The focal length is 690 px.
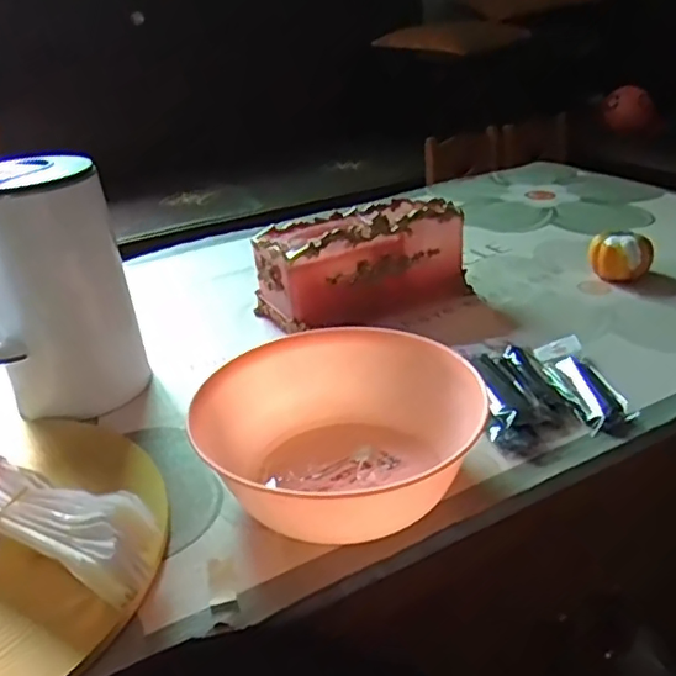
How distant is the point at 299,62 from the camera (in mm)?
2028

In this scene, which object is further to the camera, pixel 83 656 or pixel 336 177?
pixel 336 177

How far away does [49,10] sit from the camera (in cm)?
185.5

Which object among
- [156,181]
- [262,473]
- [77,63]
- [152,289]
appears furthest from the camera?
[156,181]

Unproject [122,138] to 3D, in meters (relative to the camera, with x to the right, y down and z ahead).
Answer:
(-0.654, -0.606, 2.084)

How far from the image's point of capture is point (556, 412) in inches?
26.05

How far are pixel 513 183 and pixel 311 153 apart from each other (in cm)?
93.6

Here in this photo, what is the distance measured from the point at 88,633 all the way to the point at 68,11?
1.873 meters

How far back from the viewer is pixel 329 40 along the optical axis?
2.009 m

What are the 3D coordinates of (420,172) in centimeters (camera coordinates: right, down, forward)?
(23.6, -47.7, 196.9)

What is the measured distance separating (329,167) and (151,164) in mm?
560

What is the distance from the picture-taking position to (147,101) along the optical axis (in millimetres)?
2049

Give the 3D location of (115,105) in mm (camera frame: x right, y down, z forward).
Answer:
(-661, -690, 2035)

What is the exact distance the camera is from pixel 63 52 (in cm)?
192.5

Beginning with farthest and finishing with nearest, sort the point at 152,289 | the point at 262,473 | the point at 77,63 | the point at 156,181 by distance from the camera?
the point at 156,181 > the point at 77,63 > the point at 152,289 > the point at 262,473

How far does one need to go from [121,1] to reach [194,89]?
0.966 feet

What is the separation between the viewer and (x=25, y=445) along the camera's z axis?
26.67 inches

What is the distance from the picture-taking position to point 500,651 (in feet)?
2.427

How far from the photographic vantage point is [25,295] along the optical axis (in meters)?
0.686

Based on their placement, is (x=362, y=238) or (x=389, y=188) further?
(x=389, y=188)

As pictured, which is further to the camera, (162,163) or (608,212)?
(162,163)

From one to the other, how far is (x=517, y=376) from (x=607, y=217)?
59.4 centimetres

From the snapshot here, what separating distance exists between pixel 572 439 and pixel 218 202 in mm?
1393
